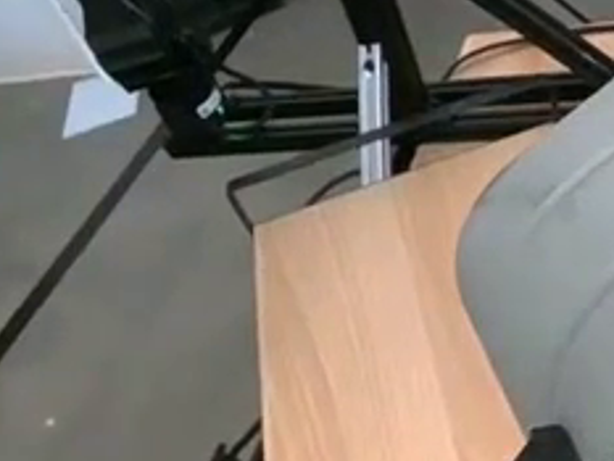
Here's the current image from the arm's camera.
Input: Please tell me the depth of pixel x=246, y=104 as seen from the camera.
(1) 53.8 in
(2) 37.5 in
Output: (2) 37.5 in
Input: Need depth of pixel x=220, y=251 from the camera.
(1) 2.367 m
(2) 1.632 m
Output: (1) 2.367 m
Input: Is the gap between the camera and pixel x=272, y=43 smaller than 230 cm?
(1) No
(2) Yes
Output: (1) No
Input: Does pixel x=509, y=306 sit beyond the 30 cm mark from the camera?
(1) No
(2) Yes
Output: (1) No
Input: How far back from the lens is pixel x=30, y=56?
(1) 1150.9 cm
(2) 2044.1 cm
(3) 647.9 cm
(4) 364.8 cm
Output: (4) 364.8 cm
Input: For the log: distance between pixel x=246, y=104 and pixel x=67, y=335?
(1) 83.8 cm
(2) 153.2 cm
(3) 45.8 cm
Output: (2) 153.2 cm
